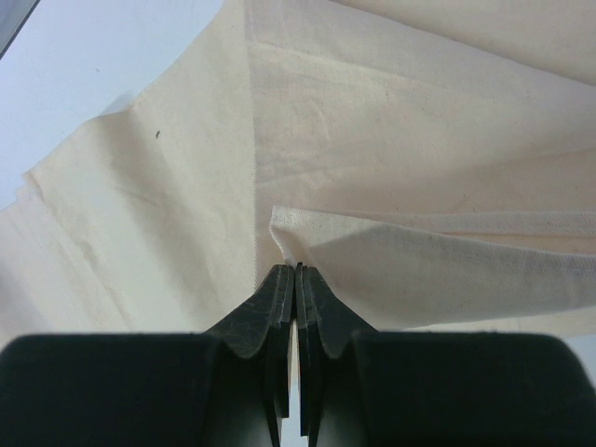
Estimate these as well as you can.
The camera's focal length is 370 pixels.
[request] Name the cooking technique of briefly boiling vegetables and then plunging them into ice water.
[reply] Blanching
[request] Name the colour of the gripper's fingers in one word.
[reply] Black
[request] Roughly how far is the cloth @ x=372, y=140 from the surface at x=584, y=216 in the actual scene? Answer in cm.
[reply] 13 centimetres.
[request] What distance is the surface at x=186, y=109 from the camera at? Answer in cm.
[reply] 31 centimetres.
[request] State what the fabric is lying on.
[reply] The fabric is lying on a pale, flat surface.
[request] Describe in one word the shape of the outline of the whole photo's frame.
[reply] Rectangular
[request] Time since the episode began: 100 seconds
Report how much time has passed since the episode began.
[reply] 100 seconds have passed since the episode began.
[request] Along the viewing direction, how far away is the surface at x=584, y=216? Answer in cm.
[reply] 20 centimetres.
